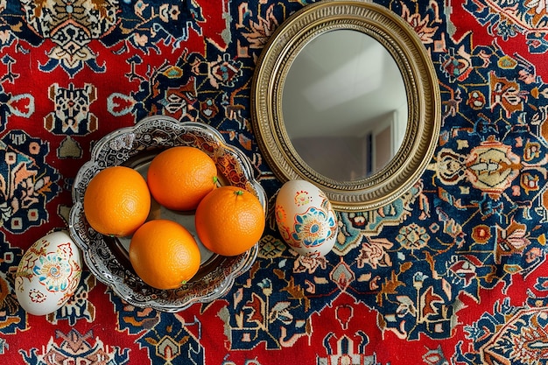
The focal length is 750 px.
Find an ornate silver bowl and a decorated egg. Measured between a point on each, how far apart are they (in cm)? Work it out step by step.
Ornate silver bowl: pixel (116, 249), depth ≈ 80.2 cm
Decorated egg: pixel (48, 274), depth ≈ 76.0 cm
Offset across the image ≈ 6.5 cm
Depth offset = 80.2 − 76.0 = 4.2 cm
Distance = √(offset across the image² + depth offset²) = √(6.5² + 4.2²) = 7.7 cm
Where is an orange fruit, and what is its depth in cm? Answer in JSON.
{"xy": [164, 254], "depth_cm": 73.0}
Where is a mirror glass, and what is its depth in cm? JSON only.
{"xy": [345, 104], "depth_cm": 84.4}
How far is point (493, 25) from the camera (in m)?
0.869
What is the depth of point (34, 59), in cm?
83.9
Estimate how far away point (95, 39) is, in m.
0.842
